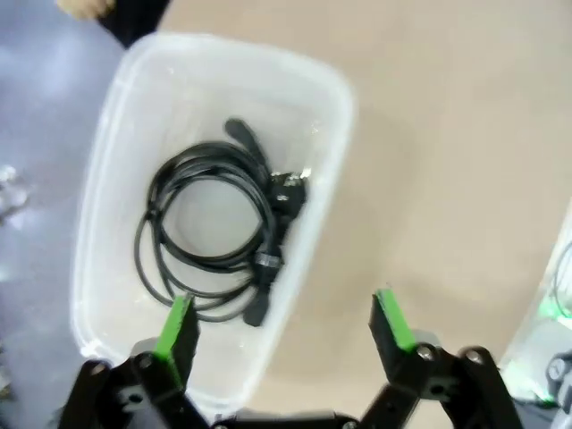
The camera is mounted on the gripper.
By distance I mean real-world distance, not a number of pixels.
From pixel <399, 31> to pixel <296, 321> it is 36.7 cm.
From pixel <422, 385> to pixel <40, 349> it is 237.2 cm.
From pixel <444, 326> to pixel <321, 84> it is 32.2 cm.
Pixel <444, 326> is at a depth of 36.0 cm.
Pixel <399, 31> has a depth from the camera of 31.5 cm.
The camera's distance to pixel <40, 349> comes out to 157.9 cm.
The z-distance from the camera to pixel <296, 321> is 38.0 cm.
